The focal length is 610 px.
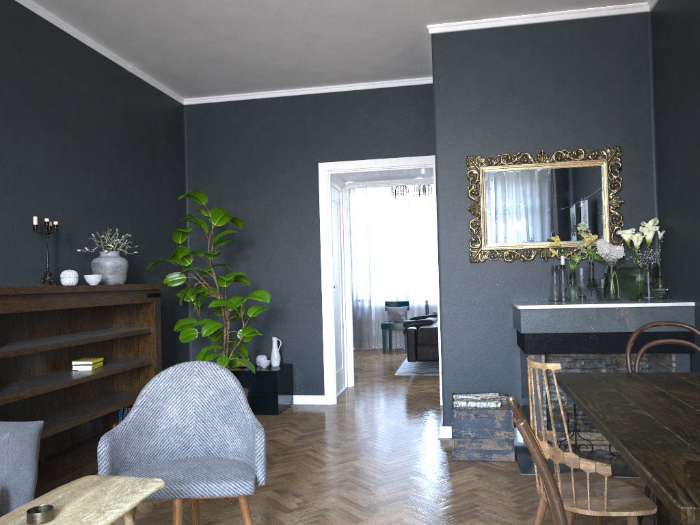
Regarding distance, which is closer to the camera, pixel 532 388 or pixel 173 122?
pixel 532 388

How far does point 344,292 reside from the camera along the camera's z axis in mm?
6586

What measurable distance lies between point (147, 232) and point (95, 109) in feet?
3.74

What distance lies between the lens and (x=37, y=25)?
156 inches

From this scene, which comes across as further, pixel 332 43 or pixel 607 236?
pixel 332 43

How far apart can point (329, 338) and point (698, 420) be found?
414cm

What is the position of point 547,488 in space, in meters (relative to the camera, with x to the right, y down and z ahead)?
(0.47, 0.52, 1.45)

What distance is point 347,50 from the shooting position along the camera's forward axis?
485 cm

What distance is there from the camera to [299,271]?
5792mm

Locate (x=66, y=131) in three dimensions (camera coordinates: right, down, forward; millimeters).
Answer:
(-1969, -977, 4211)

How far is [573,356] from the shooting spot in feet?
13.8

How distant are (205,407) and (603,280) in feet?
8.92

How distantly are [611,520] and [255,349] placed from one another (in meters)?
3.73

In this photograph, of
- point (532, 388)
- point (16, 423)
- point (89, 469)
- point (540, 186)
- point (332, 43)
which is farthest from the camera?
point (332, 43)

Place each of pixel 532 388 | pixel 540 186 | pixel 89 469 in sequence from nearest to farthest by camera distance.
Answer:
pixel 532 388 < pixel 89 469 < pixel 540 186

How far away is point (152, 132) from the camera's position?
5.40 m

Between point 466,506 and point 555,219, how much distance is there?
2146 mm

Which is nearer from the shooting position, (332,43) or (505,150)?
(505,150)

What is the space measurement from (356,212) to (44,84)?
672 cm

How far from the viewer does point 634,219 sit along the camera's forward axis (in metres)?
4.18

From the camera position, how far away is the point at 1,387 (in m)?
3.38

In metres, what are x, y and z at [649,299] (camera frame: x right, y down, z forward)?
(1.86, 0.17, 3.76)

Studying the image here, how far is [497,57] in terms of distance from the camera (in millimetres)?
4360
